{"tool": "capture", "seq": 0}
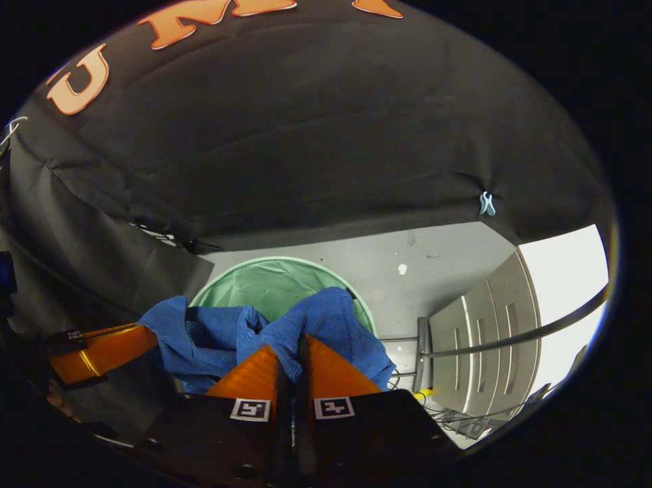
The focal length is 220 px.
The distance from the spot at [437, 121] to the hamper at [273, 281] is 769 mm.
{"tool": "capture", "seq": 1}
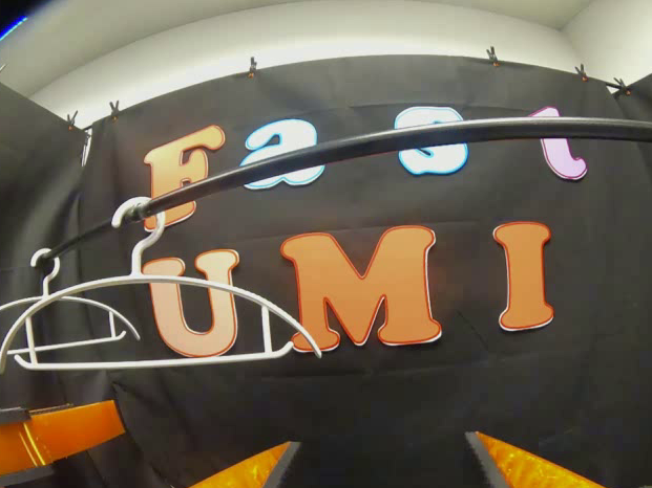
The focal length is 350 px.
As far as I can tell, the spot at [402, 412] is 727 mm from the camera.
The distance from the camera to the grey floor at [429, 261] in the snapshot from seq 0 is 902 mm.
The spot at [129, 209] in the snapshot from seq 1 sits 337 mm from the camera.
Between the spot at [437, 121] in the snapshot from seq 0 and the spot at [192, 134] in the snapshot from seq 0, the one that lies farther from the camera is the spot at [437, 121] in the snapshot from seq 0.
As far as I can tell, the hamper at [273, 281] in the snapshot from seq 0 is 519 mm from the camera.
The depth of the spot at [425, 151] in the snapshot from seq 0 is 667 mm.
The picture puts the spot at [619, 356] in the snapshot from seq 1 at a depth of 659 mm.
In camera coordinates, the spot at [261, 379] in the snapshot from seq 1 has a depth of 787 mm.
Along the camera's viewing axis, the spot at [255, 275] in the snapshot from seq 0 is 482 mm out.
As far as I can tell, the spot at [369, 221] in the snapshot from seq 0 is 1005 mm from the camera.
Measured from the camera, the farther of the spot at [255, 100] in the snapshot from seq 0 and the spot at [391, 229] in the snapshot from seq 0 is the spot at [391, 229] in the snapshot from seq 0.
